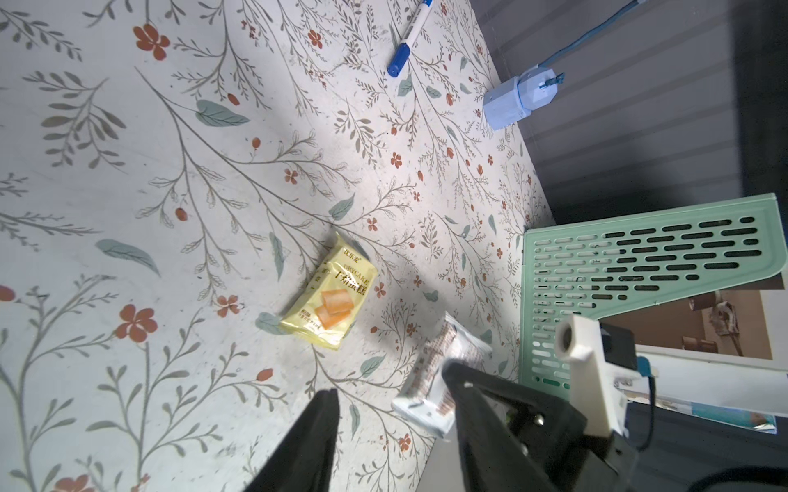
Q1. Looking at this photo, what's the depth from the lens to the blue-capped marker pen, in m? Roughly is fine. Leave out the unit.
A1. 0.31

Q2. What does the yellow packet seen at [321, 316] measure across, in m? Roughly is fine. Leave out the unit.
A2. 0.05

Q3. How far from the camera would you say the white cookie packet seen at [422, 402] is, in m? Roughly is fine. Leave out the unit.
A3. 0.20

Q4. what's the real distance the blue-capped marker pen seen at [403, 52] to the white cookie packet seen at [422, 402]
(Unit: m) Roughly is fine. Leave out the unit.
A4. 0.33

